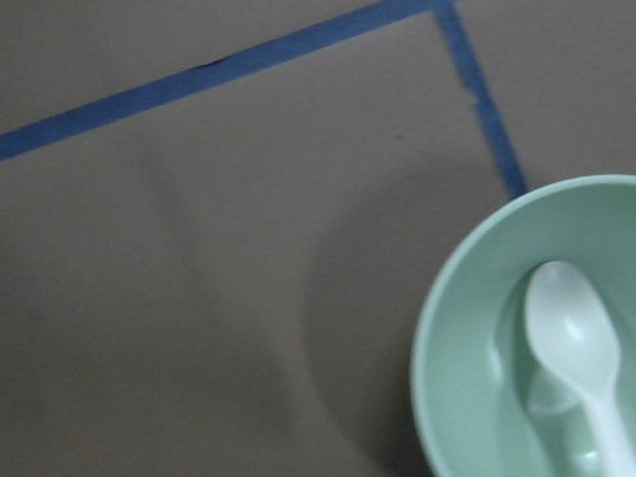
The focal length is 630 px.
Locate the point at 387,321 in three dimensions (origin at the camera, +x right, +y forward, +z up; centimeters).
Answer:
(2.9, 25.7, -3.4)

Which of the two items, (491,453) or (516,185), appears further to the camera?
(516,185)

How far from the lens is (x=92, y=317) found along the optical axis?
0.825 feet

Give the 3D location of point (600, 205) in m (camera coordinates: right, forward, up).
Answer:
(0.104, 0.229, 0.012)

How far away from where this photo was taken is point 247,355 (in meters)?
0.253

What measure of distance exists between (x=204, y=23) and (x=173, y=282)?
10.7 centimetres

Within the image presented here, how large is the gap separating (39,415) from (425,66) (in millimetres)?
211

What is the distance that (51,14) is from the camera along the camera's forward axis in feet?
0.843

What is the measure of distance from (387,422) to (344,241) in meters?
0.076

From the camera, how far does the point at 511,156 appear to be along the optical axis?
263mm

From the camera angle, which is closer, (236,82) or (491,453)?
(491,453)

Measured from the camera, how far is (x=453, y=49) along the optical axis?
0.865ft

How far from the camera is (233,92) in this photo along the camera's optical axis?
0.258m

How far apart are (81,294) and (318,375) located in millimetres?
101

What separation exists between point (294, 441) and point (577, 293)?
0.418ft

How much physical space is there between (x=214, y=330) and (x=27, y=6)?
0.151 m

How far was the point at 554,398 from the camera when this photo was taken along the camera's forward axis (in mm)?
247

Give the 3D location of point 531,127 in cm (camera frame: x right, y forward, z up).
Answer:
(9.0, 26.4, 4.7)

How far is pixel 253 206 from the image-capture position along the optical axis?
0.843 ft

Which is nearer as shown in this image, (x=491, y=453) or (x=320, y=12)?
(x=491, y=453)

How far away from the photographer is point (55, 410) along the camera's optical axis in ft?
0.815
